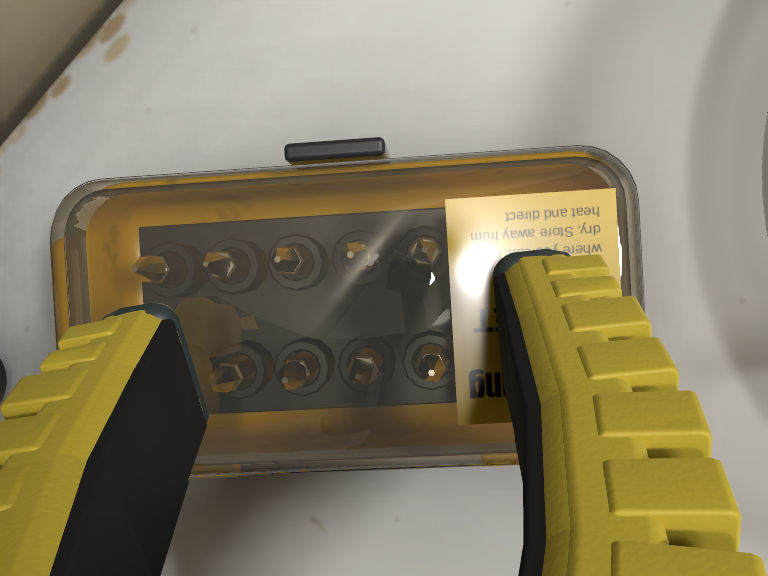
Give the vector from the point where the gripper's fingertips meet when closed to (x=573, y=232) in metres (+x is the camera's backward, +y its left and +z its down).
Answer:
(-0.006, -0.046, -0.024)

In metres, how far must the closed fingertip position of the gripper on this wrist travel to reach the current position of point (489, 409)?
0.03

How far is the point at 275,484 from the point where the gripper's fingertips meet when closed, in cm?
7.0

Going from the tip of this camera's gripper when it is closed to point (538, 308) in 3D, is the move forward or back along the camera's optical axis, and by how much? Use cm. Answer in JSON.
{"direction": "back", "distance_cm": 2.6}

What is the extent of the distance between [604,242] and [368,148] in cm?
5.3

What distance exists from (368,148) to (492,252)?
0.04 metres

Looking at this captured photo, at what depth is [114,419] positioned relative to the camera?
10.8cm

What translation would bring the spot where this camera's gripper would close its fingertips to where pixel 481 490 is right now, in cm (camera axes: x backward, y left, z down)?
(-5.0, -3.3, 4.0)

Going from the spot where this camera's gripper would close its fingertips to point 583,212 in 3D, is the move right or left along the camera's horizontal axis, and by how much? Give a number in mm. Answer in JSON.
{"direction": "right", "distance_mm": 48}

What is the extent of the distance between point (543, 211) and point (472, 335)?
2.9cm

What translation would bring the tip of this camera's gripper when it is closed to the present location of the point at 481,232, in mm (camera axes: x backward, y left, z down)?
(-7, -28, -24)

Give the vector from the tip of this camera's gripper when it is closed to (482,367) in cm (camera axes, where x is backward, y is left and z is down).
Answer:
(-0.8, -2.8, 0.3)

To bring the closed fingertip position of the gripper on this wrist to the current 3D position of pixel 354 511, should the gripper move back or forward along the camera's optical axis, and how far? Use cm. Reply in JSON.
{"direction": "forward", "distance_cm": 5.3}

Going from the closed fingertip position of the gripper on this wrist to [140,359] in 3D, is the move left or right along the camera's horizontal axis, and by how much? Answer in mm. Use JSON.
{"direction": "left", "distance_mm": 33}

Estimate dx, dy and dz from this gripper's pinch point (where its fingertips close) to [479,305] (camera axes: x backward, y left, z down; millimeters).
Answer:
(-8, -27, -9)

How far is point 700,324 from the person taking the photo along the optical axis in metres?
0.19

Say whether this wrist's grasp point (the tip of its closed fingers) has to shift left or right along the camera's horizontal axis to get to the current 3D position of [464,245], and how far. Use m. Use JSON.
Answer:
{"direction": "right", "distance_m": 0.024}

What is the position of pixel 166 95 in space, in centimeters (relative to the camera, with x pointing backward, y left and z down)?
(-19.4, 5.8, -5.1)

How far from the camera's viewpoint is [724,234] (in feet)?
0.61

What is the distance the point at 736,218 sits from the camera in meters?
0.18
